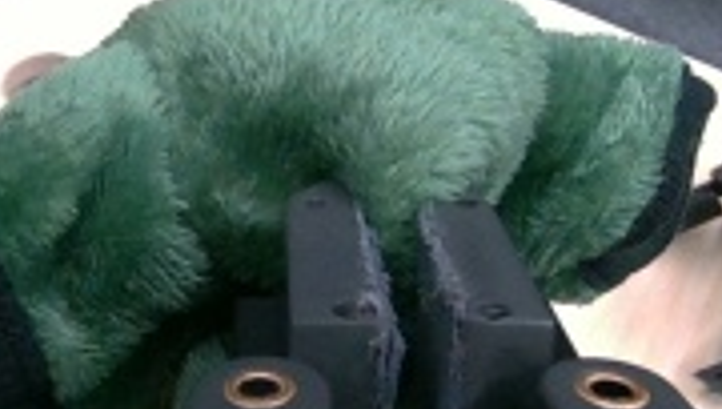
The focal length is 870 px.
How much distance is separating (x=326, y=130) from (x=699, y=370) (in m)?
0.377

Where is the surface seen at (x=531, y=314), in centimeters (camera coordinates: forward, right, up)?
(8.2, 1.6, -1.0)

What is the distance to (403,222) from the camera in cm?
10.7

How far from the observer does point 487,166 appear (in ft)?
0.370

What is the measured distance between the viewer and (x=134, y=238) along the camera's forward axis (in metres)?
0.117

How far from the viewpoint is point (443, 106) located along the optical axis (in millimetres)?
111

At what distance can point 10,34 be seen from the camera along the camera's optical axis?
0.530 meters

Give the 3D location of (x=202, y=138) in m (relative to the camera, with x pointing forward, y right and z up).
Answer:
(0.120, -0.022, 0.009)

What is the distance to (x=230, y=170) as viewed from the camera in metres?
0.121

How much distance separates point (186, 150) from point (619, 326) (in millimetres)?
368

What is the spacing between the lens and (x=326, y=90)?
0.372 ft

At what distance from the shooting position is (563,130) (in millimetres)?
146

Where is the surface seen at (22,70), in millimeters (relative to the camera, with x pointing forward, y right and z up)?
(513, -206, 82)

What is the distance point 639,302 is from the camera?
0.457 metres
